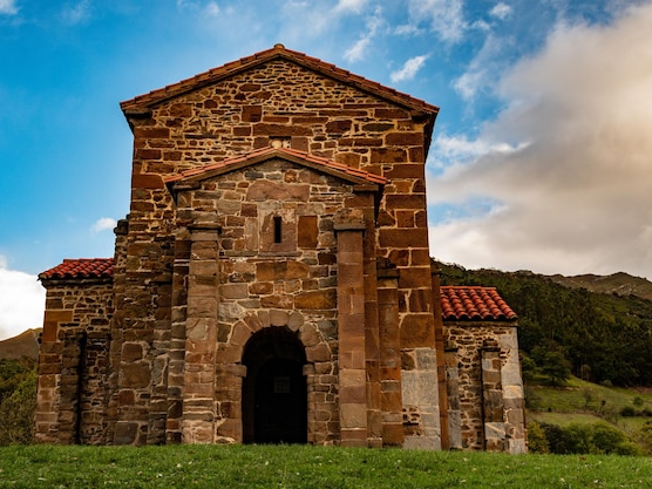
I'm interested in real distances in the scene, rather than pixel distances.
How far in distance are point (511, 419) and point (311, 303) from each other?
846 cm

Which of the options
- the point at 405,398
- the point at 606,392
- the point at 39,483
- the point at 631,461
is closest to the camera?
the point at 39,483

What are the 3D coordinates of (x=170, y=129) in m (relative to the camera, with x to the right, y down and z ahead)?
(-3.87, -2.87, 17.46)

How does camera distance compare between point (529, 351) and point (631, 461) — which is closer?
point (631, 461)

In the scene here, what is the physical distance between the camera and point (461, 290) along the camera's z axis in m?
22.1

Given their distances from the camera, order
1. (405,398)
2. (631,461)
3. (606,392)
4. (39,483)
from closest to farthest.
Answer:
(39,483), (631,461), (405,398), (606,392)

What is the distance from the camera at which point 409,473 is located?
35.2 ft

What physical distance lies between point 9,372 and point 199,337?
51547 millimetres

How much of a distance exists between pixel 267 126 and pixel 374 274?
5.55 m

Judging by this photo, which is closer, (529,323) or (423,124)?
(423,124)

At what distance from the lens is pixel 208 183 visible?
14332 mm

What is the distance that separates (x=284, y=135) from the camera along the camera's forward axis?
17502 mm

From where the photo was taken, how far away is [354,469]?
10.6 metres

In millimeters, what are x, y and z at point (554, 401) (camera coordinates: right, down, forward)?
(18779, 12938, 58165)

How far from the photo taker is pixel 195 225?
45.0 ft

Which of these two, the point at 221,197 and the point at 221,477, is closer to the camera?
the point at 221,477

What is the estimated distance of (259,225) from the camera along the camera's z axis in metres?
14.1

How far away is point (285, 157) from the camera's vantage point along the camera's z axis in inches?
566

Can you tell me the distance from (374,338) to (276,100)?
281 inches

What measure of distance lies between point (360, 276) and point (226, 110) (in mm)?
6493

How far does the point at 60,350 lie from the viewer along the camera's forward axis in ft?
61.5

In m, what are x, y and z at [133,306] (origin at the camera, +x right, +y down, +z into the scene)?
(-4.51, 1.45, 16.36)

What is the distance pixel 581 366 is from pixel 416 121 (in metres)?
53.4
